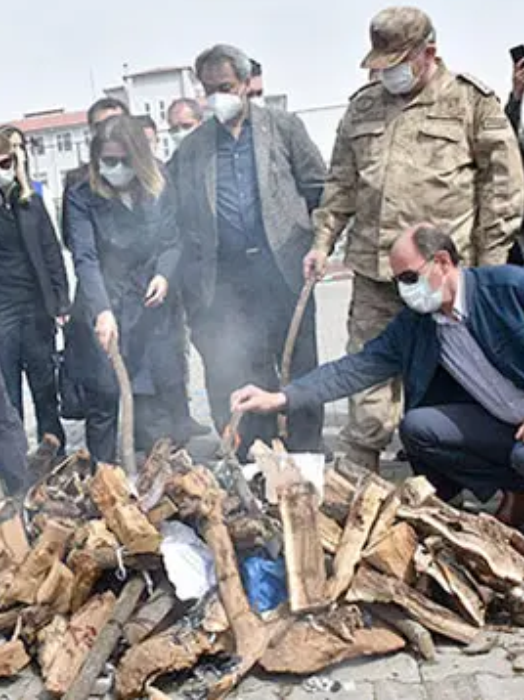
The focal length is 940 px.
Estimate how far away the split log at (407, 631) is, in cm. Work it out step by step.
Edge pixels: (373, 603), (435, 658)
Real size ≈ 28.5 cm
Size in pixels = √((435 - 373)² + (658 - 603)²) = 83 px
Distance = focal length · real size / size in pixels = 940 · 28.5 / 83 = 322.8 cm
